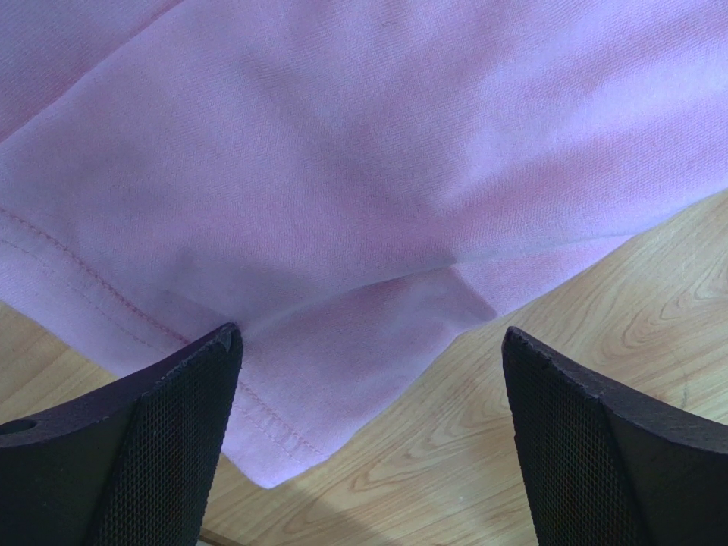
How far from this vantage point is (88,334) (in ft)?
0.450

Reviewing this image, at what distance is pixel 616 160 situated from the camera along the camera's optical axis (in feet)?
0.401

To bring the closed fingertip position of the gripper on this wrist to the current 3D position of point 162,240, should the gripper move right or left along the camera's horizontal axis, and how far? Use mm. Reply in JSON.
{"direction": "left", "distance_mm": 53}

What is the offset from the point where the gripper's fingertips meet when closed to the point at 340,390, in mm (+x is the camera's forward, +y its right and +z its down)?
(12, -9, 18)

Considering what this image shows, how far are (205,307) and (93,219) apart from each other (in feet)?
0.118

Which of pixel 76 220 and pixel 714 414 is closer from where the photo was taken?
pixel 76 220

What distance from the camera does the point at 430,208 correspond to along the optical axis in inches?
4.95

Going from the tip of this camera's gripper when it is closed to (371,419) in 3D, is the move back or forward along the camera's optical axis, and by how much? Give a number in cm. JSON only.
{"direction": "forward", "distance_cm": 2.8}

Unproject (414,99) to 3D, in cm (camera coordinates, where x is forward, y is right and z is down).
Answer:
(11.1, 1.1, -3.9)

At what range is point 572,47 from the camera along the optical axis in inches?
4.20

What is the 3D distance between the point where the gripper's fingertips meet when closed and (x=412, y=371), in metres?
0.024

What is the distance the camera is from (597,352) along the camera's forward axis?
0.186 meters

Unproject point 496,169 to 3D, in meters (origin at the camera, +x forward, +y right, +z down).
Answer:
(0.122, 0.033, -0.026)

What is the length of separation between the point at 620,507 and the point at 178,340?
0.117 metres

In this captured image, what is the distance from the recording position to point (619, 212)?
128mm

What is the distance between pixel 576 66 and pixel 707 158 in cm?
4.6

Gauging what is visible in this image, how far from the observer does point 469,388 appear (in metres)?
0.187

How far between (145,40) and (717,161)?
0.139 meters

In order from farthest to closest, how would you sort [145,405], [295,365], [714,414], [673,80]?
[714,414] → [295,365] → [673,80] → [145,405]

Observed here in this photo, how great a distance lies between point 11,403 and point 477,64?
17.2 centimetres

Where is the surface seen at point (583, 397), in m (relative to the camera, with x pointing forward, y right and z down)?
(0.092, 0.042, 0.024)

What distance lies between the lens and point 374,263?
0.429 feet

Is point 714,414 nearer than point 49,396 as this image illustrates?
No

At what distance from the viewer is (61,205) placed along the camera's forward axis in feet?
0.386

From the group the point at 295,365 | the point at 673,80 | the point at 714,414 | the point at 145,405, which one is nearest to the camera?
the point at 145,405

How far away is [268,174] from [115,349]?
0.228 ft

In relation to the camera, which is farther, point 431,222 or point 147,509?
point 431,222
